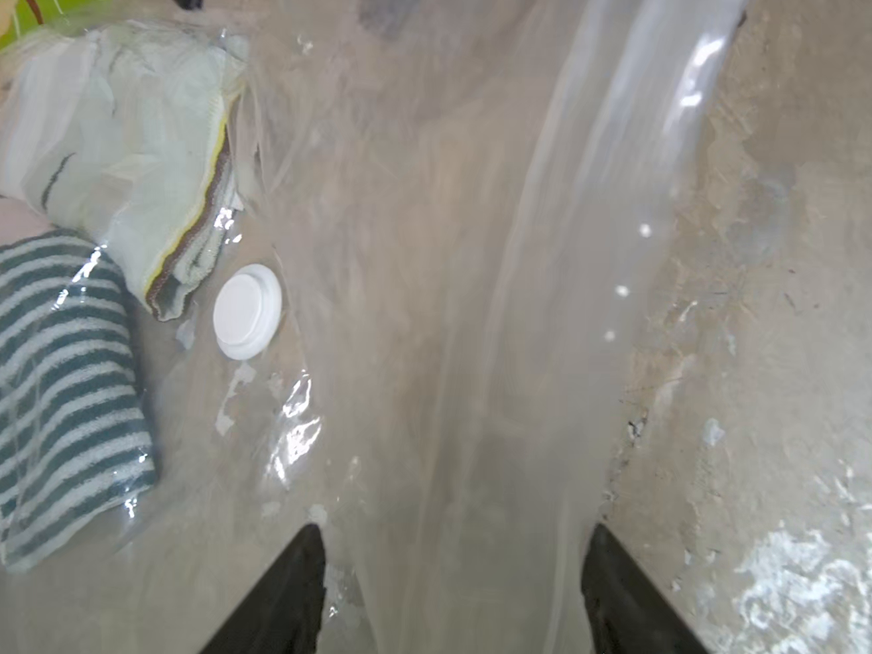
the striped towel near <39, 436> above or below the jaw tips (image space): Above.
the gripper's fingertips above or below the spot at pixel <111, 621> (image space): Above.
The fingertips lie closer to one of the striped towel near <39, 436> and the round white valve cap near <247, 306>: the round white valve cap.
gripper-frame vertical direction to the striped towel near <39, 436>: Down.
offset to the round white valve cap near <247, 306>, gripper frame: Left by 129 mm / down by 40 mm / forward by 180 mm.
